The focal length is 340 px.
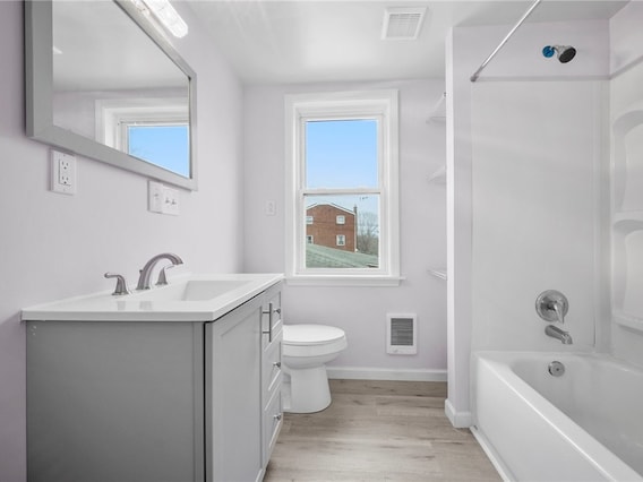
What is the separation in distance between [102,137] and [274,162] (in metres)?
1.51

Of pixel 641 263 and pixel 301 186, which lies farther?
pixel 301 186

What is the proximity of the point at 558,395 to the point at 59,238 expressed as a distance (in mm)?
2163

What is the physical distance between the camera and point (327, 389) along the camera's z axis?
2.13m

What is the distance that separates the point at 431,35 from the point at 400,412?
2.17 m

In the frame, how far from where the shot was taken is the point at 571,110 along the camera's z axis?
1.78 meters

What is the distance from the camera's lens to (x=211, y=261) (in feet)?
6.62

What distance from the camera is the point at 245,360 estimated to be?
1085mm

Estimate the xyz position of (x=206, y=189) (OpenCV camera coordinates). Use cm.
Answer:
(-64, -29, 195)

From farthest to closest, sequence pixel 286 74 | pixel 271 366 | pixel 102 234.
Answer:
pixel 286 74 → pixel 271 366 → pixel 102 234

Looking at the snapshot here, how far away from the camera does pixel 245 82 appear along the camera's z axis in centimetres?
253

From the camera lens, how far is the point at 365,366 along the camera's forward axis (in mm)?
2507

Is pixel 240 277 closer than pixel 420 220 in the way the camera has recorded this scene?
Yes

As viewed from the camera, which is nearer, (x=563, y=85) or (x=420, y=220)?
(x=563, y=85)

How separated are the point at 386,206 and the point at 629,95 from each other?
145 centimetres

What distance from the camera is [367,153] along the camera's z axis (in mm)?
2609

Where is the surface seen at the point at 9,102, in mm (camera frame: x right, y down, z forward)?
(-745, -332, 857)

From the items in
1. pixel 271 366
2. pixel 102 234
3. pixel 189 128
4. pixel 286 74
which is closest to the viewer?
pixel 102 234

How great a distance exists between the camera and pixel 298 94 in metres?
2.54

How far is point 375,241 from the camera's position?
8.56ft

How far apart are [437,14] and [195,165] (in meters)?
1.46

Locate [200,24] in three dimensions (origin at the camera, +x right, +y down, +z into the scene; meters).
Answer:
(-0.64, -1.15, 1.85)

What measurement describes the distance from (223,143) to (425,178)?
4.54ft
